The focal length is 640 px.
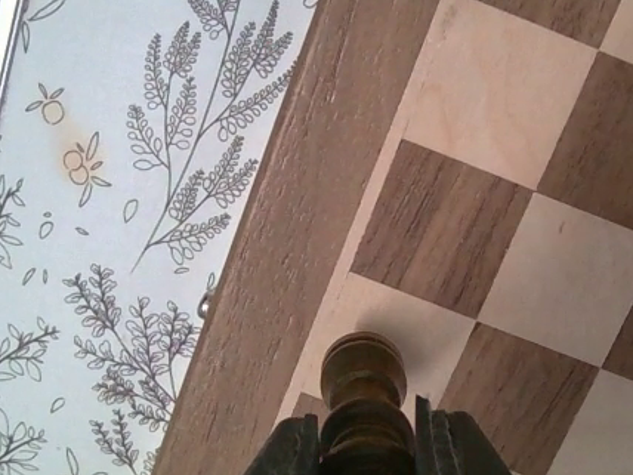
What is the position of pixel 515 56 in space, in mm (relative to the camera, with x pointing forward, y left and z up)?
(124, -40, 36)

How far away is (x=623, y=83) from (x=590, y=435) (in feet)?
0.255

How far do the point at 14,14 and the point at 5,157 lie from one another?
1.41 inches

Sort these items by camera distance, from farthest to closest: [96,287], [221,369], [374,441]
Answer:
[96,287], [221,369], [374,441]

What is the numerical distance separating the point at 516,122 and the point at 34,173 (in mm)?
121

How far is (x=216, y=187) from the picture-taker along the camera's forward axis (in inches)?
6.43

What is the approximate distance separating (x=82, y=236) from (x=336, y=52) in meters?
0.086

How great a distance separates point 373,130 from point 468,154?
0.066 feet

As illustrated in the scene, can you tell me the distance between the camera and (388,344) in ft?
0.450

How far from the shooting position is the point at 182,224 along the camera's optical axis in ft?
0.547

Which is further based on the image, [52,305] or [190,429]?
[52,305]

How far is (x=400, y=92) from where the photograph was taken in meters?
0.129

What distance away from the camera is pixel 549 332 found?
0.446ft

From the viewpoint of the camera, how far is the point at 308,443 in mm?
80

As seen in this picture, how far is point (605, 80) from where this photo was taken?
0.123 meters

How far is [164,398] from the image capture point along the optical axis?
7.04 inches

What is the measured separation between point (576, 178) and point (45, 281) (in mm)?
137

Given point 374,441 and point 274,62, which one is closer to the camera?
point 374,441

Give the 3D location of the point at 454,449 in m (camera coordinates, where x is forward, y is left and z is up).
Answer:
(0.075, -0.017, -0.025)

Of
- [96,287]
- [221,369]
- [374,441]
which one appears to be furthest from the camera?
[96,287]

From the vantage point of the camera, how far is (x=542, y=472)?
14.3 cm

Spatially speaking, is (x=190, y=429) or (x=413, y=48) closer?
(x=413, y=48)

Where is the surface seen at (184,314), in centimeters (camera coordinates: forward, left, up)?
(17.2, 3.5, -2.0)
